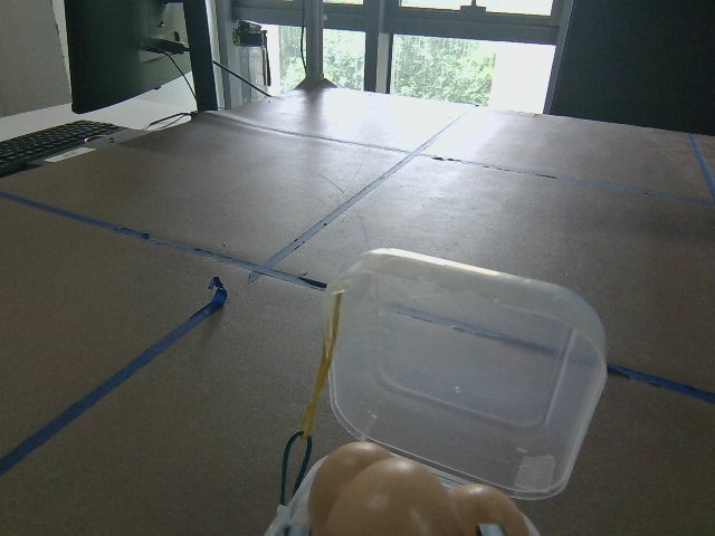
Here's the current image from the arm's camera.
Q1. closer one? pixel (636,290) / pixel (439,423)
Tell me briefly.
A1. Between pixel (439,423) and pixel (636,290), the nearer to the camera turns out to be pixel (439,423).

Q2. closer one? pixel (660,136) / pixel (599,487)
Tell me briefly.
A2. Between pixel (599,487) and pixel (660,136), the nearer to the camera turns out to be pixel (599,487).

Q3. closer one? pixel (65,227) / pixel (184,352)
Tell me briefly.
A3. Between pixel (184,352) and pixel (65,227), the nearer to the camera turns out to be pixel (184,352).

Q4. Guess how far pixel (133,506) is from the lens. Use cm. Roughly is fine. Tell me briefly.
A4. Pixel (133,506) sits 25 cm from the camera.

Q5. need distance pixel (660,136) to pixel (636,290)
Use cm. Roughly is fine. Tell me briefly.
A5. The Euclidean distance from pixel (660,136) to pixel (636,290) measures 63 cm.

